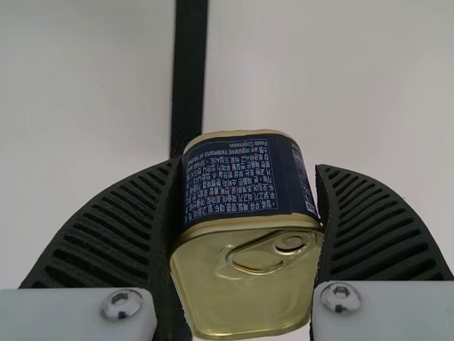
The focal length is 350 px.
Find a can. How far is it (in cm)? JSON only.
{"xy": [244, 261], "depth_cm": 10.7}
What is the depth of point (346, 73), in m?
0.292
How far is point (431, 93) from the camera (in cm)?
31.0
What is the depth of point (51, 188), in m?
0.258
